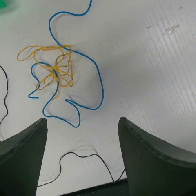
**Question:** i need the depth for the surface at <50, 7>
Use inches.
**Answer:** Maybe 8.9in.

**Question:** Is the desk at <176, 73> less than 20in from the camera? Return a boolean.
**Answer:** True

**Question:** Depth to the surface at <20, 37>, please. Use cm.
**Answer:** It's about 24.4cm away.

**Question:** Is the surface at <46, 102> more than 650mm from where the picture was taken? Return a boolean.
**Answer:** False

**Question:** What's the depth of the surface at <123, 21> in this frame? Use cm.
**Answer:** 21.5cm, roughly.

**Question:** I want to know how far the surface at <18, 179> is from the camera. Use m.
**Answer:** Close to 0.081m.

